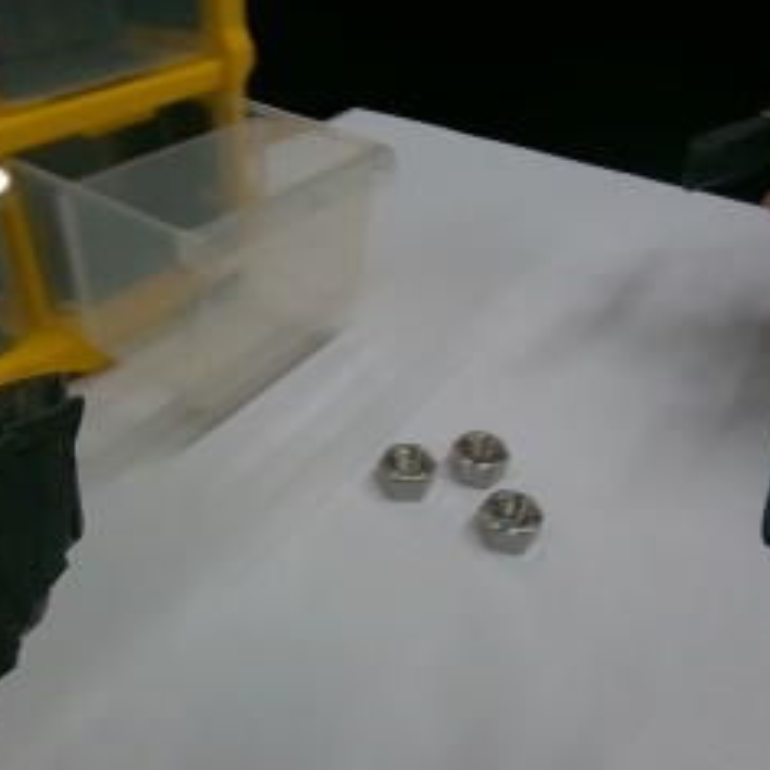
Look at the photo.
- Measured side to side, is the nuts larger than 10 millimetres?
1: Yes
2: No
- 1
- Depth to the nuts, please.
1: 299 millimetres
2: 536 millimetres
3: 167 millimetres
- 1
